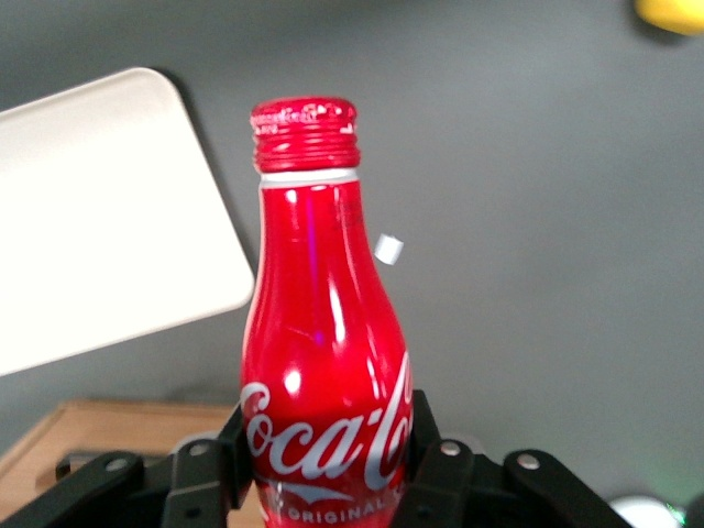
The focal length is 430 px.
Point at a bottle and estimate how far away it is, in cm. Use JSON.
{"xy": [326, 396], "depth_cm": 11.1}
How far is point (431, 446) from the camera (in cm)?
10.8
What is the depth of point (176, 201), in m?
0.453
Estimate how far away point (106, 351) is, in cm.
50.6
